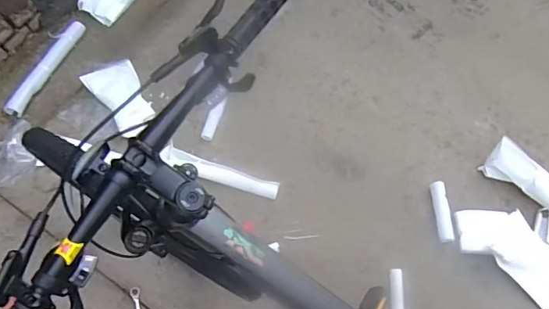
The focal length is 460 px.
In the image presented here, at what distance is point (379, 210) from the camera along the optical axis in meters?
1.545

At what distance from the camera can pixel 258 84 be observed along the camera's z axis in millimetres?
1749

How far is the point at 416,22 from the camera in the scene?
1946 millimetres

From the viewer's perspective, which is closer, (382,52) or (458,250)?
(458,250)

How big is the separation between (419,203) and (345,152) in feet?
1.040

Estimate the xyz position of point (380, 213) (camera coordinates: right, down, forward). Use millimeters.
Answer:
(358, 199, 1541)

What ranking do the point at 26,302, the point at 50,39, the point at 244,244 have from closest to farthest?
the point at 26,302 < the point at 244,244 < the point at 50,39

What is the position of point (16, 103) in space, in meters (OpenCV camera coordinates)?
(-0.939, -0.183, 1.657)

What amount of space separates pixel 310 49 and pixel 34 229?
4.899ft

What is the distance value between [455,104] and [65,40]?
1.526 meters

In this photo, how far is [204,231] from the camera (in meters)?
0.618

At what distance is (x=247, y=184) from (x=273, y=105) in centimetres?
34.2

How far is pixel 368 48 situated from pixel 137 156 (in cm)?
153.0

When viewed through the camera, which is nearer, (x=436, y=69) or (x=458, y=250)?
(x=458, y=250)

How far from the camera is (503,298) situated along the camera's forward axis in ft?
4.708

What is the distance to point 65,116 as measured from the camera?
166.5 cm

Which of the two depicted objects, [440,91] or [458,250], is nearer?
[458,250]

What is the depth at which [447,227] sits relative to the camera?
4.989ft

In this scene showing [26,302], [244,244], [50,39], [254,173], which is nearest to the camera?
[26,302]

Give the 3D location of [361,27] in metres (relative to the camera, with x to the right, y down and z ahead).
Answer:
(0.359, -0.522, 1.921)

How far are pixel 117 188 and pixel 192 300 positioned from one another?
1022 mm

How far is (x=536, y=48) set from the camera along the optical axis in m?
1.951

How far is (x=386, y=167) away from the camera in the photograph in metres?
1.652
